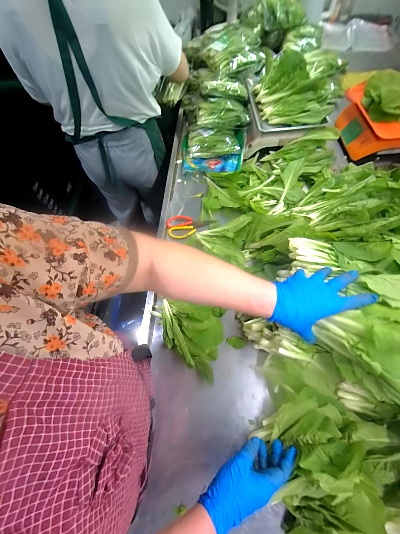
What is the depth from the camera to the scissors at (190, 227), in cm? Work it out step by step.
Edges: (166, 227), (215, 222)
True span across the view ≈ 16.5 cm
Apparent span = √((215 − 166)² + (227 − 222)²) = 49 px
Focal length ≈ 220 px
Depth = focal length × true span / apparent span = 220 × 16.5 / 49 = 74.1 cm
